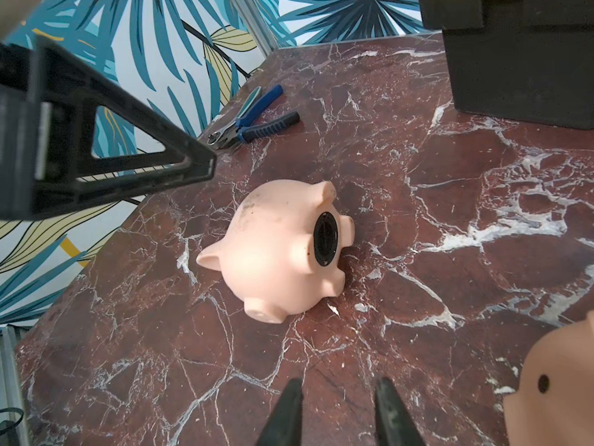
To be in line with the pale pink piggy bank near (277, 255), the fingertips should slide five centimetres left.
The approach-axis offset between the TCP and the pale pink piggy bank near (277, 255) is thirteen centimetres.
